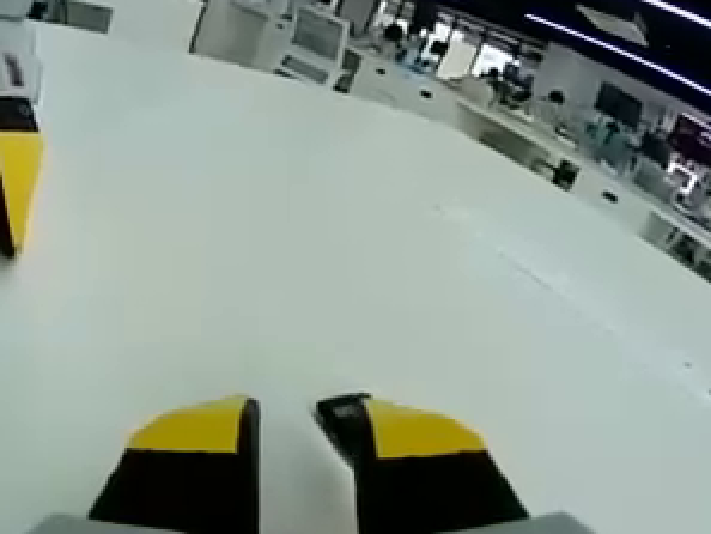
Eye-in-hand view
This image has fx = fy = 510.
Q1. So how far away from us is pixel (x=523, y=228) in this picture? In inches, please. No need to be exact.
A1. 19 in.

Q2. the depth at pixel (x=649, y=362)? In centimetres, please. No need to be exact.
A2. 29 cm.

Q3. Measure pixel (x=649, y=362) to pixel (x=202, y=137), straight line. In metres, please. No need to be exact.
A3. 0.34 m.

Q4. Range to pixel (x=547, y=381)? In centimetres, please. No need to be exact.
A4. 22 cm.

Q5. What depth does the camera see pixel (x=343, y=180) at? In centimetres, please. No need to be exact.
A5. 37 cm.

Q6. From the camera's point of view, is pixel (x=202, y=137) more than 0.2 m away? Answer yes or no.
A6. Yes.

